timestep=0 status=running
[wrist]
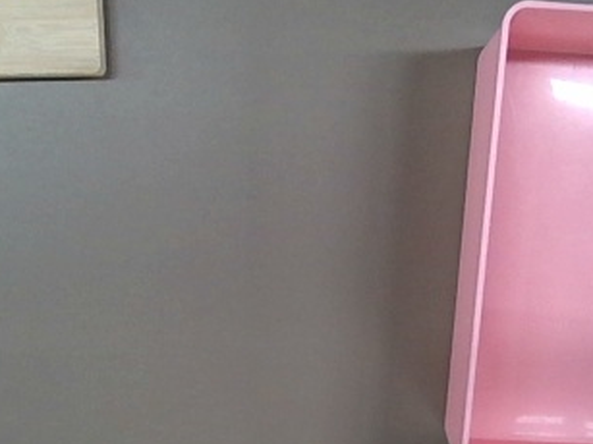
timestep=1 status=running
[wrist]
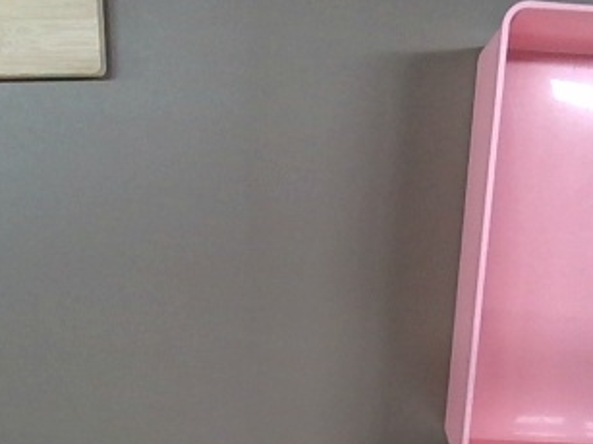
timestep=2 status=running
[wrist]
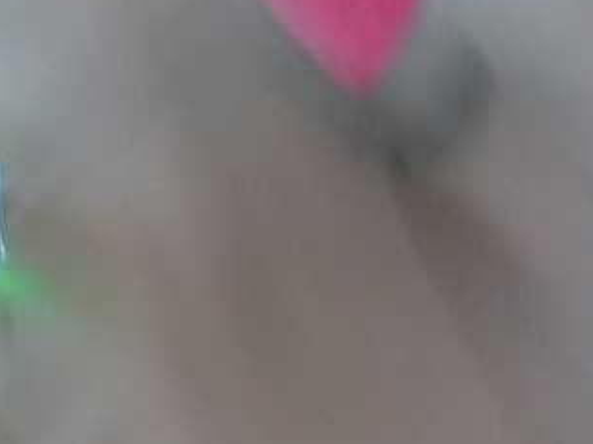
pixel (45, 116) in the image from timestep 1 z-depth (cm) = 57
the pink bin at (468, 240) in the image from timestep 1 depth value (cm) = 54
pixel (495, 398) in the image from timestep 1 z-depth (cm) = 58
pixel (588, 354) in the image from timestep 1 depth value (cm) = 57
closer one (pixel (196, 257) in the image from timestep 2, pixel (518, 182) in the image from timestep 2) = pixel (518, 182) in the image from timestep 2
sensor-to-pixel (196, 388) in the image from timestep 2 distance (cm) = 58
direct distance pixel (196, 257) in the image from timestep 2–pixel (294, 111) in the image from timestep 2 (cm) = 15
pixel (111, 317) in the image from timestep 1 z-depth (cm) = 58
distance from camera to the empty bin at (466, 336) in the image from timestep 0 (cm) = 52
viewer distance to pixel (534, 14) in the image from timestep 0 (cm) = 48
